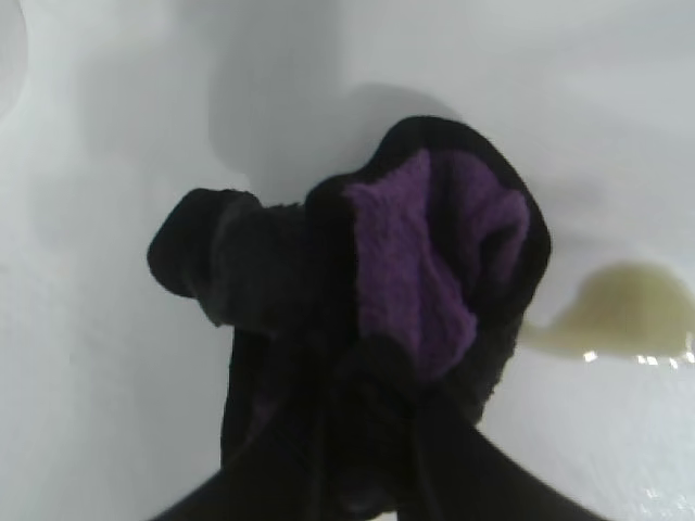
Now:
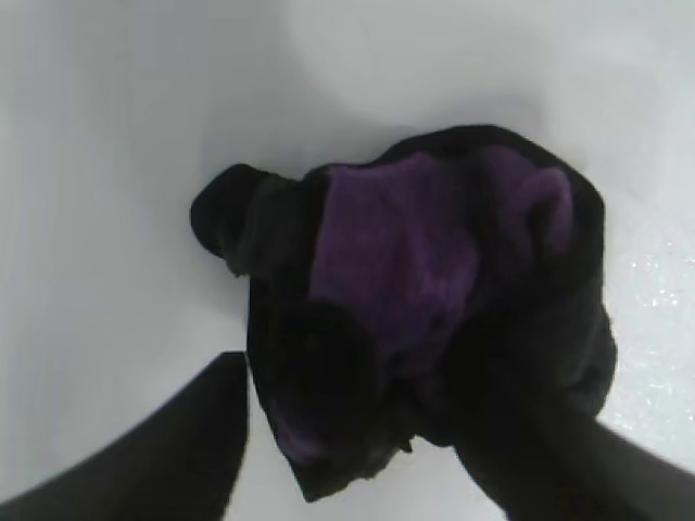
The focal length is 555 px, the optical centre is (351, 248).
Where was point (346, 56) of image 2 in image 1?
out of view
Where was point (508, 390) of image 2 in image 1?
on the gripper
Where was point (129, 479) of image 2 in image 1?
on the gripper
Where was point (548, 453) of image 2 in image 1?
on the gripper
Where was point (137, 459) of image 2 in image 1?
on the gripper
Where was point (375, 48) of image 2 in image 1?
out of view
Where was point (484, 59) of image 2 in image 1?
out of view
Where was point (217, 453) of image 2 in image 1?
on the gripper
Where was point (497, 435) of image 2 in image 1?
on the gripper
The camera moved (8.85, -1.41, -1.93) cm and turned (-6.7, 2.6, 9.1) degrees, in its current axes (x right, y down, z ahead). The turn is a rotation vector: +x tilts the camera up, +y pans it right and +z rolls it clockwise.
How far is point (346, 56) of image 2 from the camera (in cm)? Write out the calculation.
In image 1: out of view, so can't triangulate
Estimated depth ≈ 14.7 cm
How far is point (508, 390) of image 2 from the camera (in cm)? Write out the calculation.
In image 1: it moves with the camera, so can't triangulate
Estimated depth ≈ 9.7 cm
